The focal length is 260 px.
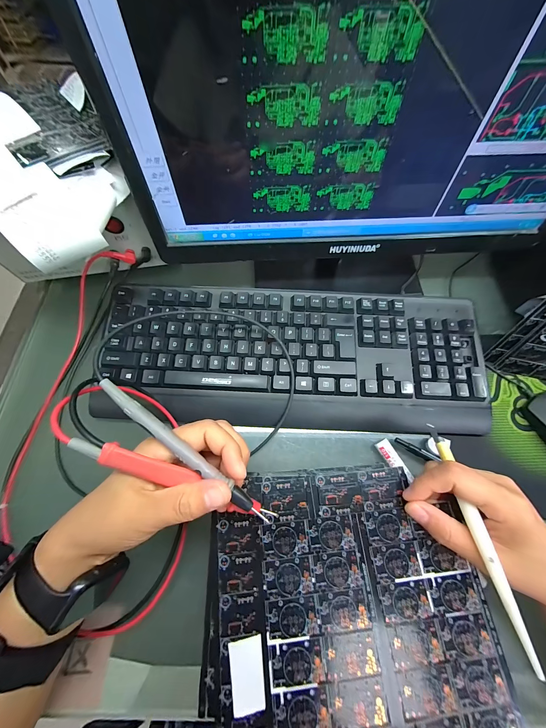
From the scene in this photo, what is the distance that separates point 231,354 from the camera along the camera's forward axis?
0.946ft

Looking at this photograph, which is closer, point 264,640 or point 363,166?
point 264,640

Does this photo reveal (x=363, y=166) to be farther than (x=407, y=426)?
No

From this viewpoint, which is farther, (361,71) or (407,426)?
(407,426)

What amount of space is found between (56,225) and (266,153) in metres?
0.18

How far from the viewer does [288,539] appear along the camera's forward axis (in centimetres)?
20.4

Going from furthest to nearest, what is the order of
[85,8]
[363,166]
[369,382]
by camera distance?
[369,382] → [363,166] → [85,8]

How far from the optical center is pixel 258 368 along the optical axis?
28.5 cm

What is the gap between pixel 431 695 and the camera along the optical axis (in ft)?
0.57

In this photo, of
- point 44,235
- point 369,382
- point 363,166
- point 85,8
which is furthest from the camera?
point 369,382

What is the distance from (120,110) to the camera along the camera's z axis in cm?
19.1

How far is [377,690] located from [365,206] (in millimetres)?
386

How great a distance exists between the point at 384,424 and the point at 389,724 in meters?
0.21

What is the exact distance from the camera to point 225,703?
0.17 meters

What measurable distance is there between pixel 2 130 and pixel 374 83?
301 mm

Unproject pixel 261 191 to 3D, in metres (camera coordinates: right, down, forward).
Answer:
(-0.011, -0.162, 0.242)

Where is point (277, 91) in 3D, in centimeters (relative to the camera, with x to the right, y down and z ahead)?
(0.3, -19.6, 18.6)

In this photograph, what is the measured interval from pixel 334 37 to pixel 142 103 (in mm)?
137

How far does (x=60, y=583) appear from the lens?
0.545 feet

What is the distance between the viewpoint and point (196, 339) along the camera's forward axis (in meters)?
0.29

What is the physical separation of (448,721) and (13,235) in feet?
1.48

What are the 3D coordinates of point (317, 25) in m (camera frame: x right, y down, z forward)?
(0.028, -0.212, 0.161)

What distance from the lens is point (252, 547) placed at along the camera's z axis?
7.97 inches
